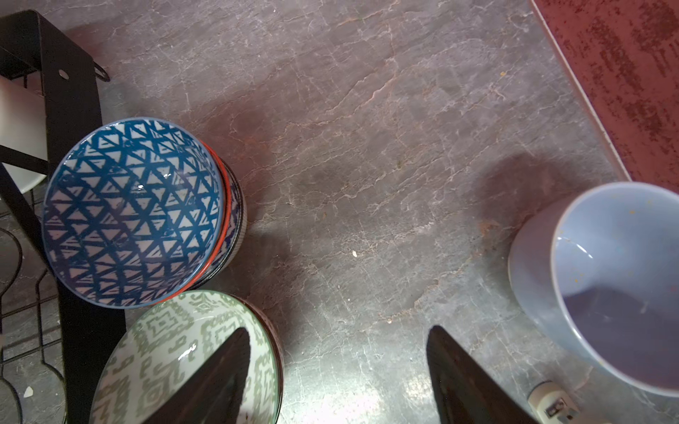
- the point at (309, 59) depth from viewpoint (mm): 279
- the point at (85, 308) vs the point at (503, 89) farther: point at (503, 89)
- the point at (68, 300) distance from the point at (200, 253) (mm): 92
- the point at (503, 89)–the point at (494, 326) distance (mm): 227
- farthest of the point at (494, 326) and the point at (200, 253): point at (494, 326)
